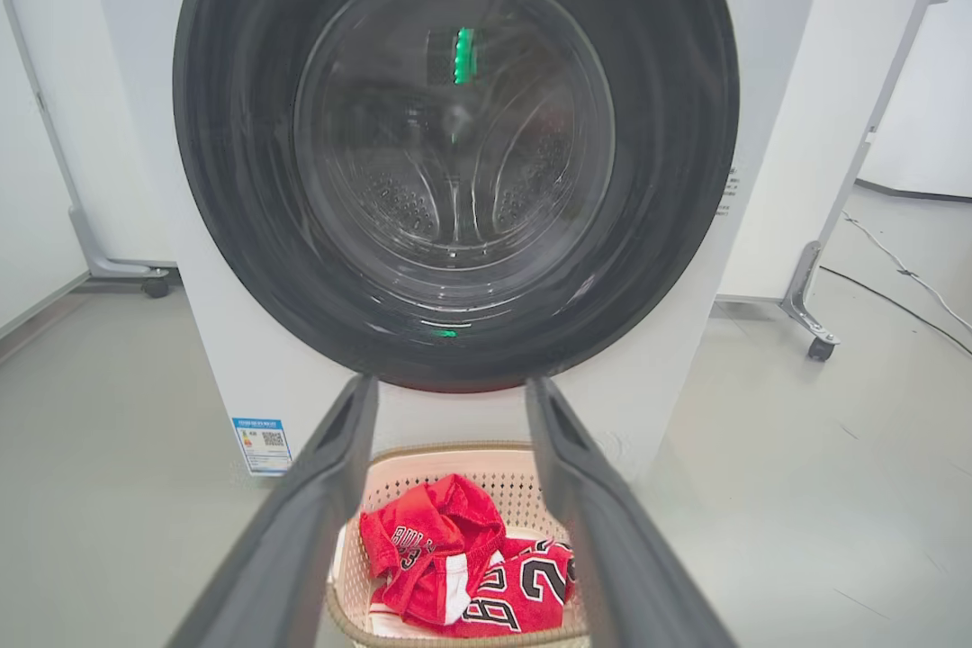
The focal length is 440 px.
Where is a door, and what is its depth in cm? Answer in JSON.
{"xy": [455, 181], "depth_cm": 43.7}
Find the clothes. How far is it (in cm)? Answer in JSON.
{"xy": [461, 566], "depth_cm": 43.3}
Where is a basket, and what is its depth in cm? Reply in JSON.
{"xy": [424, 454], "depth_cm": 50.1}
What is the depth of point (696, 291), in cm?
44.3
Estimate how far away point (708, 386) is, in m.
0.835
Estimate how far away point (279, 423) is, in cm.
55.0
